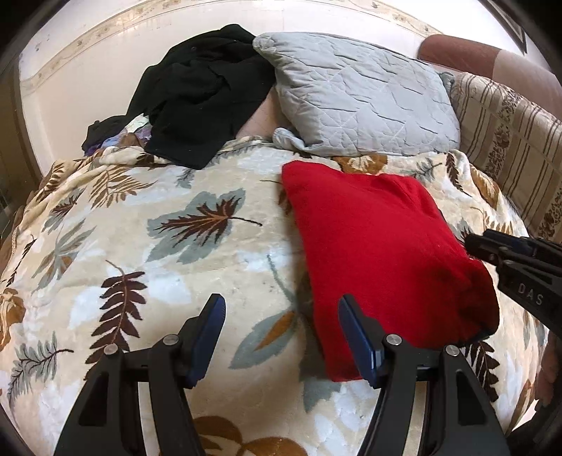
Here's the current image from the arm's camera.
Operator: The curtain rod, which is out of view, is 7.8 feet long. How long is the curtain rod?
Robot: The curtain rod is 7.8 feet long.
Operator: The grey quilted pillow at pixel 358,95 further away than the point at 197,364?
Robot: yes
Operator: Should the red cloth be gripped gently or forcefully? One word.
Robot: Gently
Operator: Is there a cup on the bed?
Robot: No, there isn't.
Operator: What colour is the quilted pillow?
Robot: The quilted pillow is light grey.
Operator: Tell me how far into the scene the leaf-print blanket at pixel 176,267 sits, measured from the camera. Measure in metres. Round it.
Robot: 0.20m
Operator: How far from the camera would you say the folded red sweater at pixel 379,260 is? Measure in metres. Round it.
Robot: 0.16m
